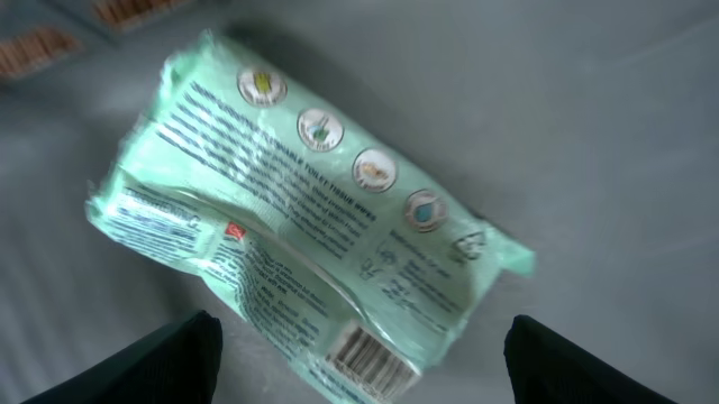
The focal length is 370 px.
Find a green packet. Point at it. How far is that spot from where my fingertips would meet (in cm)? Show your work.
Where the fingertips would meet: pixel (357, 331), depth: about 9.5 cm
Green packet: pixel (255, 192), depth: about 10.4 cm
Forward = object depth - fingertip depth = 10.4 - 9.5 = 0.9 cm
Right of the fingertips: about -2.9 cm
Down from the fingertips: about -3.7 cm
Straight-line distance = sqrt(forward^2 + right^2 + down^2) = sqrt(0.9^2 + (-2.9)^2 + (-3.7)^2) = 4.8 cm
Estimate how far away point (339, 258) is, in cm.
10.8
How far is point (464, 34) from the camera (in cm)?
11.6
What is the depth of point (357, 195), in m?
0.107
